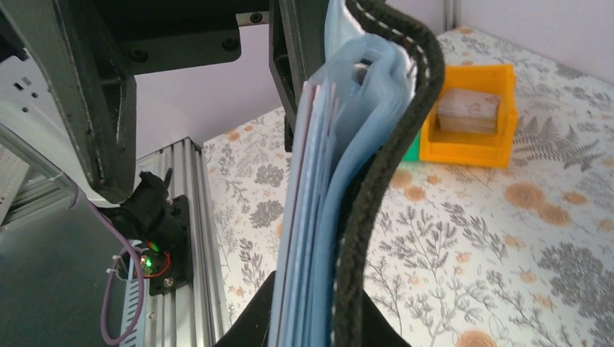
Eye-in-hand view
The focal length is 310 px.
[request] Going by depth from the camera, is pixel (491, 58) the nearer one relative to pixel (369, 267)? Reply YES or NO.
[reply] NO.
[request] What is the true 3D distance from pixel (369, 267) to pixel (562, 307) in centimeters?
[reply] About 20.9 cm.
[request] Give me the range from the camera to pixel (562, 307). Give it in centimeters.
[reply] About 32.6 cm.
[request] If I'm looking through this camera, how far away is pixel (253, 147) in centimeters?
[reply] About 67.4 cm.
